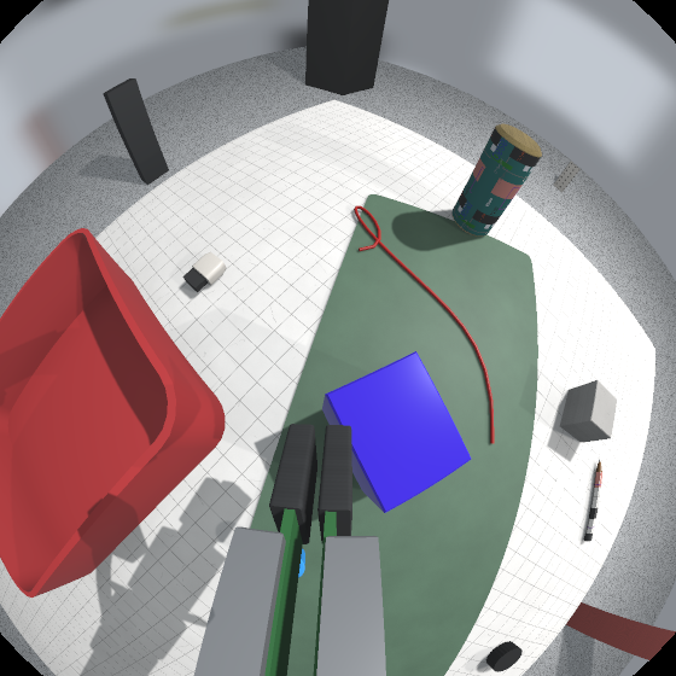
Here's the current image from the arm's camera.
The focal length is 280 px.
Which of the plug at (204, 272) and the block at (397, 431) is at the greater distance from the camera?
plug
What's nearer the camera in this picture, point (627, 314) or the bin at (89, 417)?
bin at (89, 417)
Find the distance between the can at (495, 179) and the camera. Measure in cm. Digits only.
21.2
